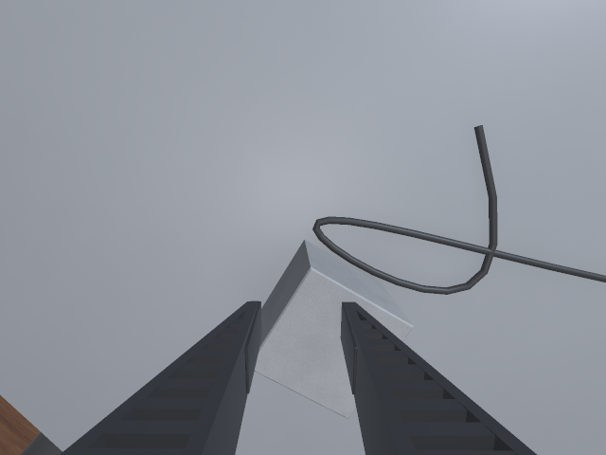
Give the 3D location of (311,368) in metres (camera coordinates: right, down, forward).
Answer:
(0.004, 0.066, 0.156)

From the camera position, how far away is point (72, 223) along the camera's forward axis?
0.639ft

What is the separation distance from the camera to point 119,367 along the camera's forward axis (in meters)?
0.213

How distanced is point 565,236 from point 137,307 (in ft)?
0.886

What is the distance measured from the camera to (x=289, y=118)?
0.621ft

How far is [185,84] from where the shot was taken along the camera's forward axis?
0.184 meters

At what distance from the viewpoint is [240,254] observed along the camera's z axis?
203mm

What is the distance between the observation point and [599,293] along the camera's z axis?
0.717ft

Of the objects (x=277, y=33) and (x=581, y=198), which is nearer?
(x=277, y=33)

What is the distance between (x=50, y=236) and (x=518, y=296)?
0.290m

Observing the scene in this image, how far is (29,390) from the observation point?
213mm

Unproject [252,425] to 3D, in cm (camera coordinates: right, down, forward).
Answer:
(-3.4, 13.3, 22.5)

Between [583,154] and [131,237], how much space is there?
0.900 feet

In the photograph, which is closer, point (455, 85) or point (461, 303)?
point (455, 85)

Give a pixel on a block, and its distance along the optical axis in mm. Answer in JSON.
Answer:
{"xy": [315, 326], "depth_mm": 153}

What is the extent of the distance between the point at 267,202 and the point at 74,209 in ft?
0.365

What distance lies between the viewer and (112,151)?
18.8 cm
